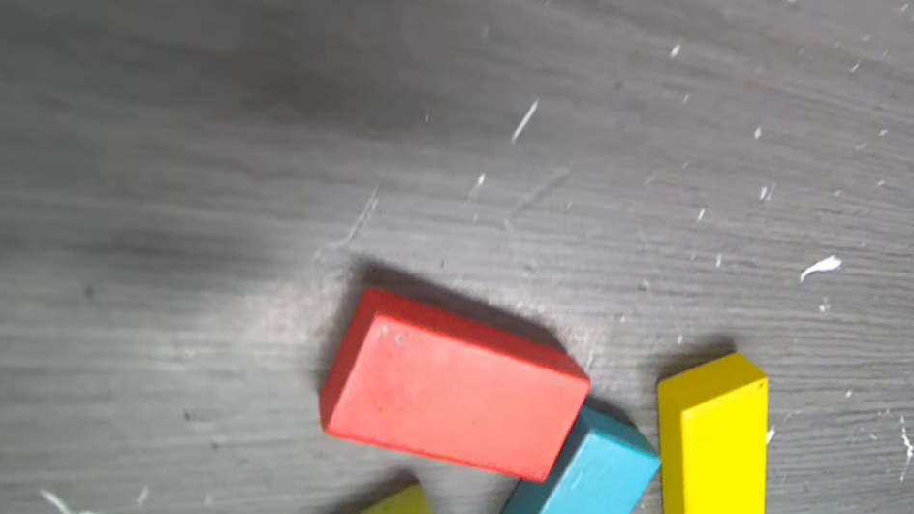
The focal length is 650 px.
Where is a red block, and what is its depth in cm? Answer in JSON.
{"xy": [436, 386], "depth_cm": 14.9}
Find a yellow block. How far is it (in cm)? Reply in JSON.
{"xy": [714, 402], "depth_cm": 18.5}
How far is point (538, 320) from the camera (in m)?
0.17
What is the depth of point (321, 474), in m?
0.16
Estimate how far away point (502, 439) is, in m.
0.16
